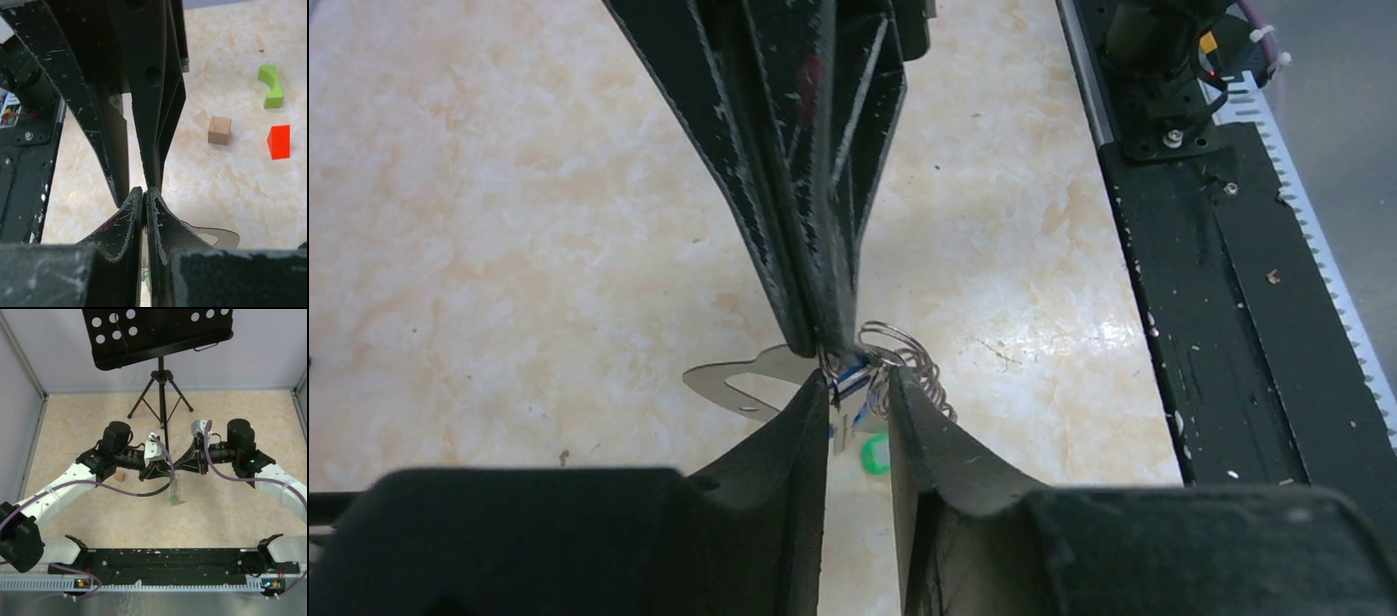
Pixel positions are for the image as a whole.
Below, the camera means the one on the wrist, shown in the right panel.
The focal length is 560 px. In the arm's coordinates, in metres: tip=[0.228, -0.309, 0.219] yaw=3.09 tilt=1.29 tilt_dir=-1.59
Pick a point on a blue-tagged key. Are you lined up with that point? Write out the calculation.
Blue-tagged key: at (853, 374)
Where the gripper would land if lowered vertically: (861, 380)
Gap right in the picture ~ -0.001 m
Gap up in the picture ~ -0.001 m
Picture right, in the arm's axes = (cos(yaw), sin(yaw)) = (cos(3.09), sin(3.09)) = (-0.999, 0.052)
Picture up, in the arm's axes = (-sin(yaw), cos(yaw)) = (-0.052, -0.999)
Move = gap right * picture right + gap up * picture up = -0.001 * (-0.999, 0.052) + (-0.001) * (-0.052, -0.999) = (0.001, 0.001) m
New position = tip + move = (0.228, -0.309) + (0.001, 0.001) = (0.229, -0.308) m
Distance to move = sqrt(0.001**2 + 0.001**2) = 0.001 m
Lined up (within 0.02 m)? 0.001 < 0.02, so yes
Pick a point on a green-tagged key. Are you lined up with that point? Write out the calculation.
Green-tagged key: at (873, 453)
Where the gripper would land if lowered vertically: (861, 380)
Gap right in the picture ~ -0.016 m (measured parallel to the ground, though from here the point appears right of the landing spot)
Gap up in the picture ~ 0.014 m (measured parallel to the ground, though from here the point appears below the landing spot)
Picture right, in the arm's axes = (cos(yaw), sin(yaw)) = (cos(3.09), sin(3.09)) = (-0.999, 0.052)
Picture up, in the arm's axes = (-sin(yaw), cos(yaw)) = (-0.052, -0.999)
Move = gap right * picture right + gap up * picture up = -0.016 * (-0.999, 0.052) + 0.014 * (-0.052, -0.999) = (0.015, -0.015) m
New position = tip + move = (0.228, -0.309) + (0.015, -0.015) = (0.243, -0.324) m
Distance to move = sqrt(0.015**2 + (-0.015)**2) = 0.021 m
Lined up (within 0.02 m)? 0.021 >= 0.02, so no
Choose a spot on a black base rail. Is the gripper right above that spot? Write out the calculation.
Black base rail: at (1207, 257)
Where the gripper would land if lowered vertically: (861, 380)
Gap right in the picture ~ 0.212 m
Gap up in the picture ~ 0.140 m
Picture right, in the arm's axes = (cos(yaw), sin(yaw)) = (cos(3.09), sin(3.09)) = (-0.999, 0.052)
Picture up, in the arm's axes = (-sin(yaw), cos(yaw)) = (-0.052, -0.999)
Move = gap right * picture right + gap up * picture up = 0.212 * (-0.999, 0.052) + 0.140 * (-0.052, -0.999) = (-0.219, -0.129) m
New position = tip + move = (0.228, -0.309) + (-0.219, -0.129) = (0.009, -0.438) m
Distance to move = sqrt((-0.219)**2 + (-0.129)**2) = 0.254 m
Lined up (within 0.02 m)? 0.254 >= 0.02, so no
